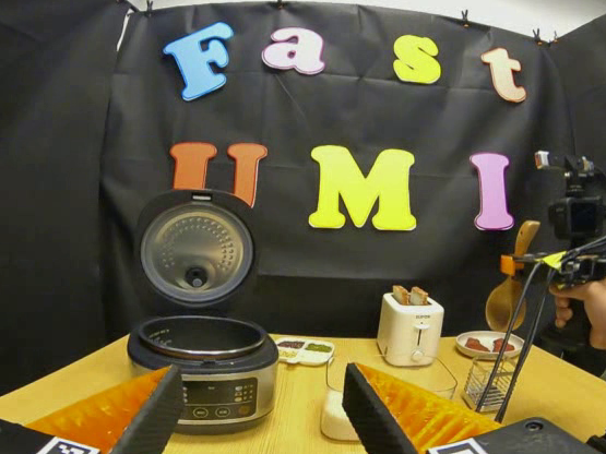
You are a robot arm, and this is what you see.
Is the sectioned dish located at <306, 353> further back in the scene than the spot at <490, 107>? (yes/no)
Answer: No.
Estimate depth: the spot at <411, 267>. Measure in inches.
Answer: 41.9
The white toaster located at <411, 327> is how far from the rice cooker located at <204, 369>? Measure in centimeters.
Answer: 47.6
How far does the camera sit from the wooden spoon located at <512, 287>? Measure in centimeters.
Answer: 42.1
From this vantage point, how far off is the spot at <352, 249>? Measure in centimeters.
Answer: 106.7
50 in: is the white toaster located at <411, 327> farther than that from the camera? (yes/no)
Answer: No.
